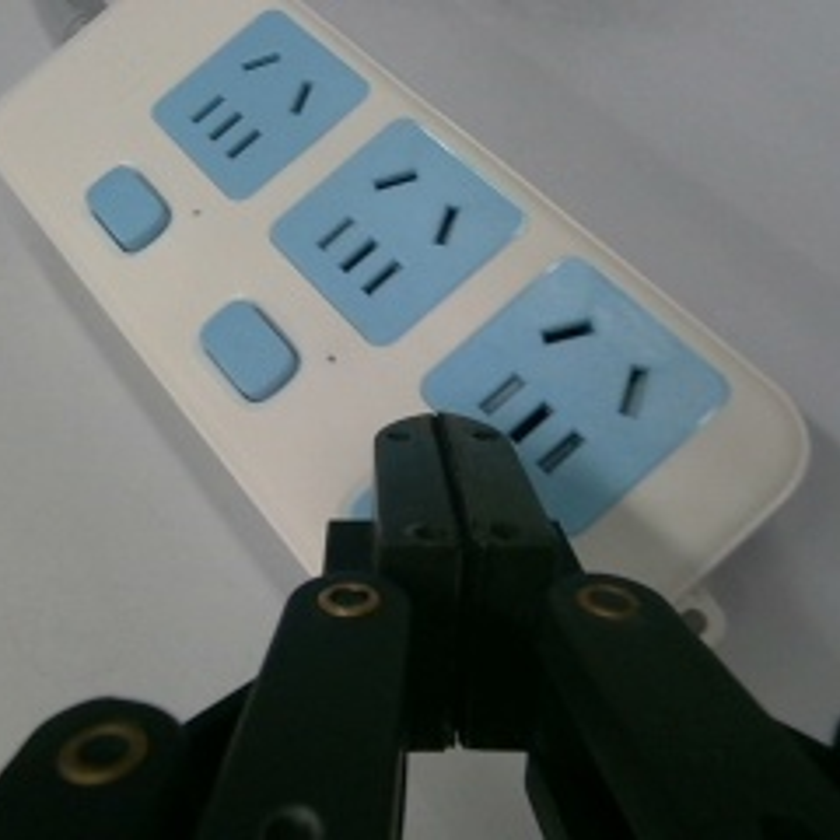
If the small rounded blue switch button seen at (127, 204) were shoved to the right across the picture, would it head toward the edge or the middle?
(1) the middle
(2) the edge
1
From the camera's perspective, is 'to the left of the power strip' a wrong description of where the small rounded blue switch button seen at (127, 204) is?
(1) no
(2) yes
1
